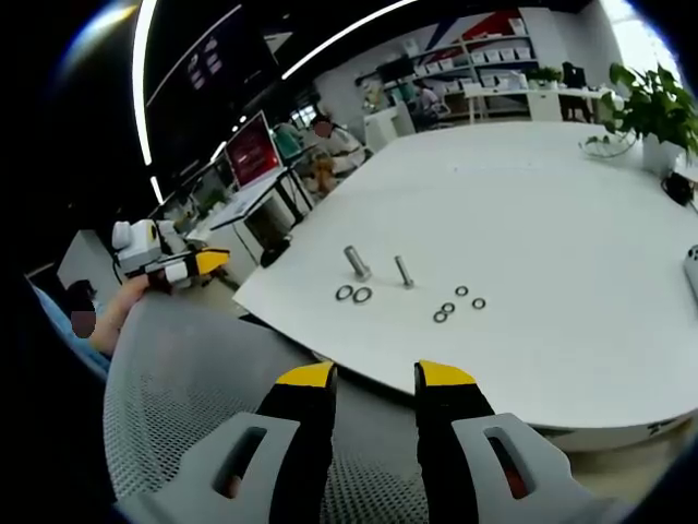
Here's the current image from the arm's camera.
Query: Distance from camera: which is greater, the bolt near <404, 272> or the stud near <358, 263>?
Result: The stud.
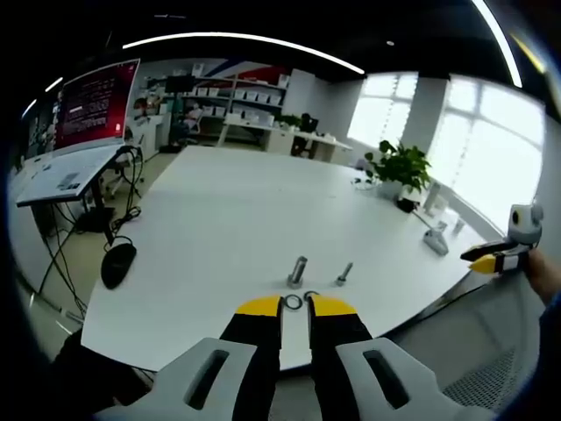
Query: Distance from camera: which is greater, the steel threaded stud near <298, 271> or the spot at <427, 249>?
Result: The spot at <427, 249>.
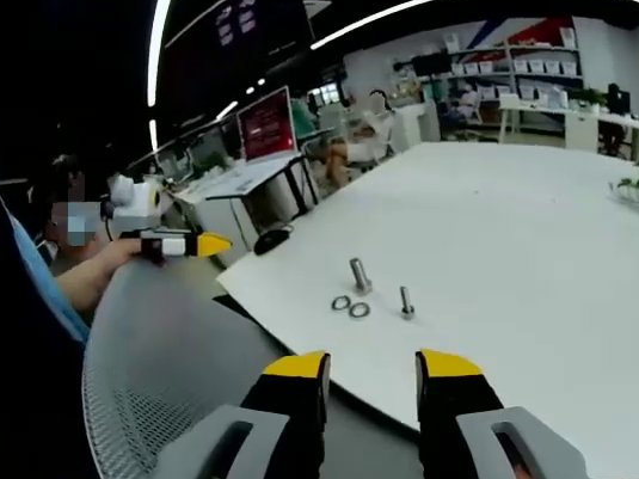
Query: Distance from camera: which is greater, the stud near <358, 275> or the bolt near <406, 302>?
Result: The stud.
